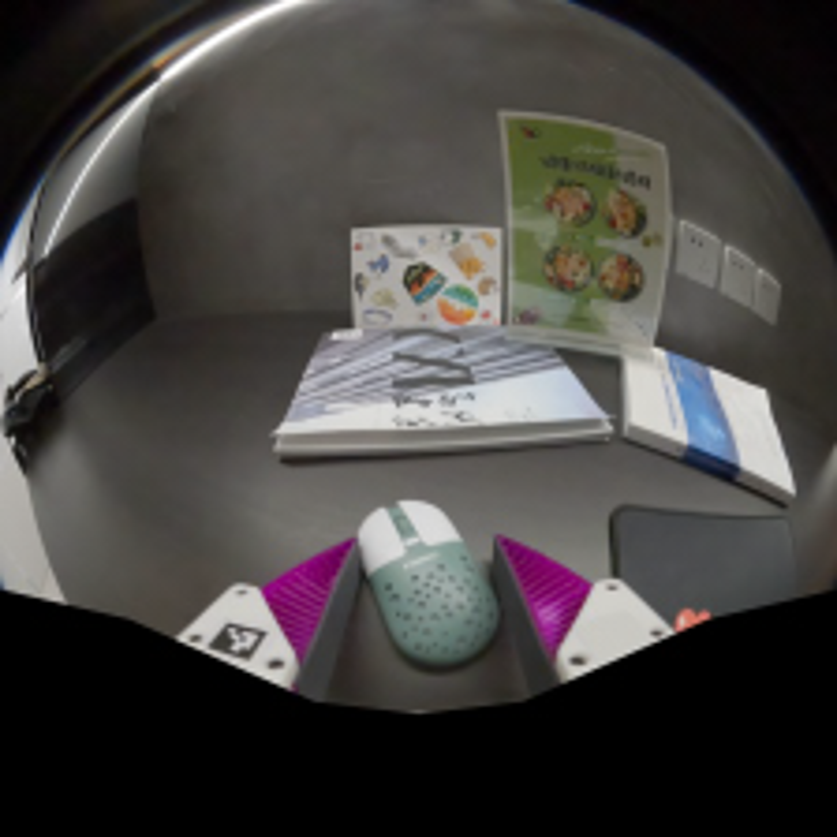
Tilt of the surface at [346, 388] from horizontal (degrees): 1
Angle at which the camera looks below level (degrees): 39
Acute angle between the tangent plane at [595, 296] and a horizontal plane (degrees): 90
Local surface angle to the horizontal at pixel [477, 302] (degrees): 74
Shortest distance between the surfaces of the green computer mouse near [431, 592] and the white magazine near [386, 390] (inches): 3.4
